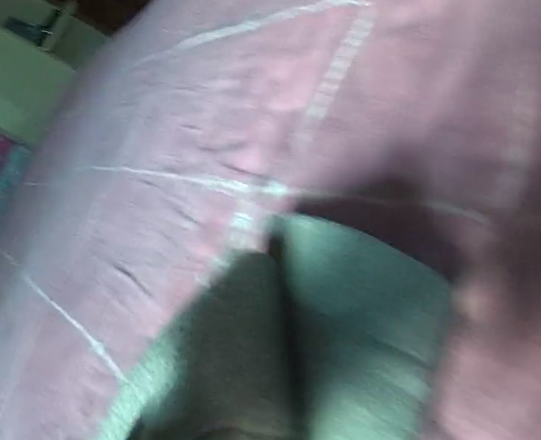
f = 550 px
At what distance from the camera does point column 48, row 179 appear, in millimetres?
823

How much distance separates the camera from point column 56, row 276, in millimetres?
525

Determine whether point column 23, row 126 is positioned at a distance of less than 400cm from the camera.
Yes.

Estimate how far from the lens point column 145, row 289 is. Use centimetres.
34.4

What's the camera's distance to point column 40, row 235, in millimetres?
674

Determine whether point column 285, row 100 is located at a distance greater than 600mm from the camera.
No.

